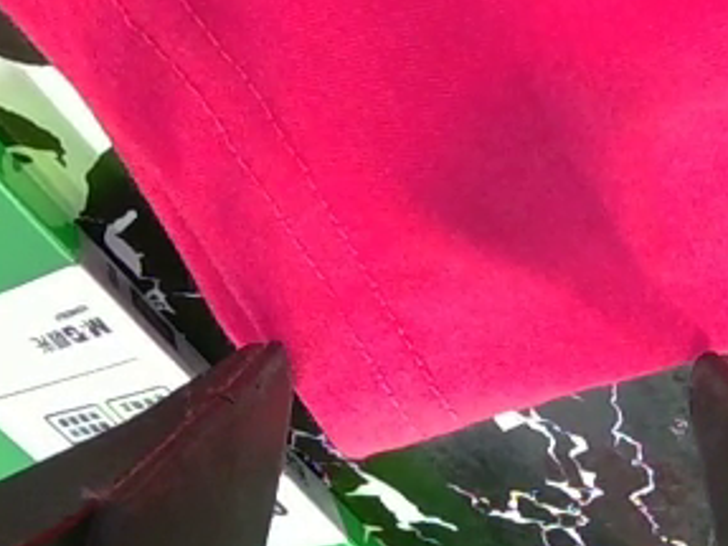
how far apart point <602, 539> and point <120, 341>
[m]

0.10 meters

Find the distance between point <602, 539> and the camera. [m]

0.19 meters

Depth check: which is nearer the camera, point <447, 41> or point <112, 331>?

Point <447, 41>

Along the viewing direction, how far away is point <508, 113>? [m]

0.13 meters

